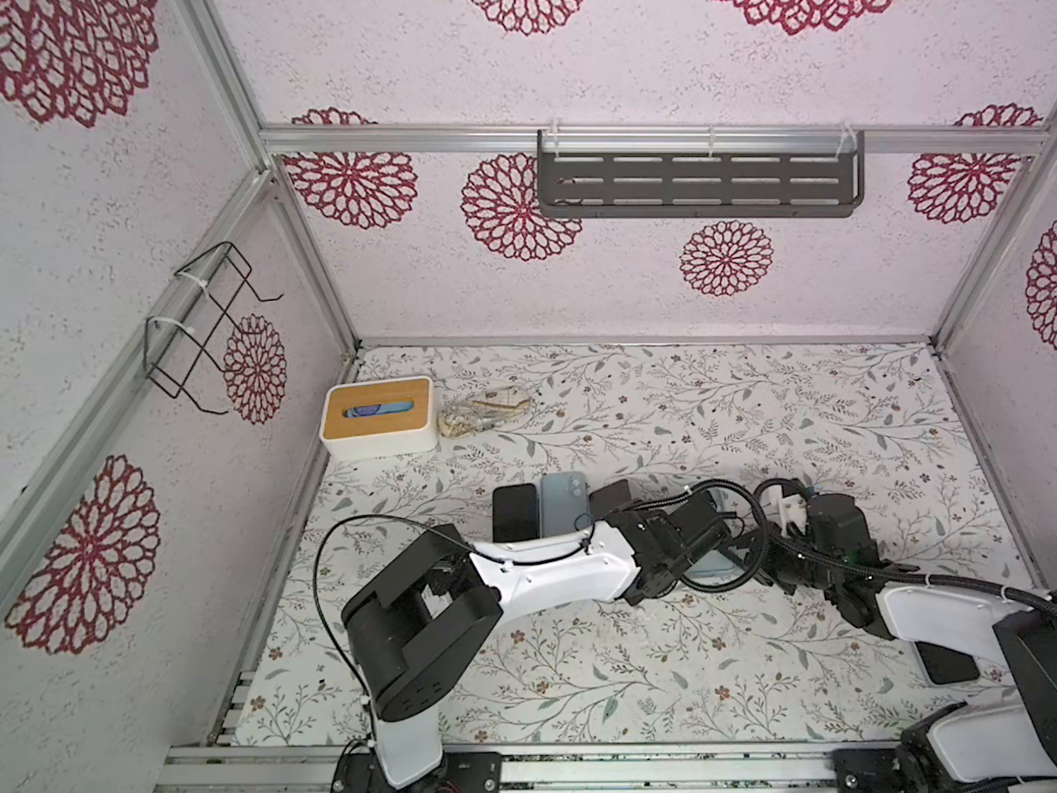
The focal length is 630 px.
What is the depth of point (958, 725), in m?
0.617
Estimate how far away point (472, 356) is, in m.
1.213
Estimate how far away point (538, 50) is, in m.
0.857
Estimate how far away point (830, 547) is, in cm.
74.0
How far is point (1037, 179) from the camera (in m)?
0.985
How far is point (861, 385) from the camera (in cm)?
117.1
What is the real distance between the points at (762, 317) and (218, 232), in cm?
93.2
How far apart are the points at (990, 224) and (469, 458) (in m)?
0.978
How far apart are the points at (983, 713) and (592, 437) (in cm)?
67.8
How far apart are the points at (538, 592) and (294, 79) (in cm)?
81.1
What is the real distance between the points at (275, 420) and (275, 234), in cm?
30.7
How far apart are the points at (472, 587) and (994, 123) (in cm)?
100.3
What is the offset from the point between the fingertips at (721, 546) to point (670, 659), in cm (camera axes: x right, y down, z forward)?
-7.6, 14.5, -4.2
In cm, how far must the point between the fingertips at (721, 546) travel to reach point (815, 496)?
18.9
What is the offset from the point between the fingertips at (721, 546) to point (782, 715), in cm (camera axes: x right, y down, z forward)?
6.4, 19.9, -8.9
